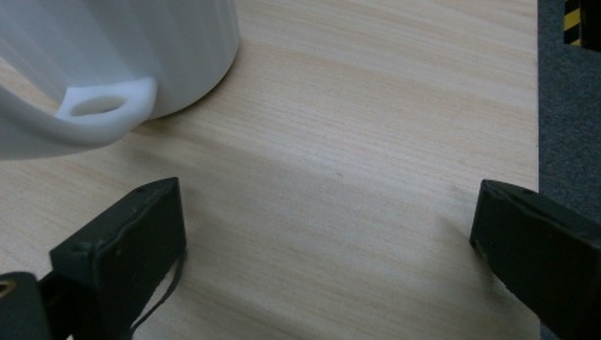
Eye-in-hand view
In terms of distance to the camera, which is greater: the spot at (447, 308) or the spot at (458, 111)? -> the spot at (458, 111)
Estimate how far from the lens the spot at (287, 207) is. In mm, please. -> about 106 mm
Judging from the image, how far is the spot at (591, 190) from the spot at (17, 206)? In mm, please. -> about 1000 mm
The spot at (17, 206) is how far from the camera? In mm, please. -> about 107 mm
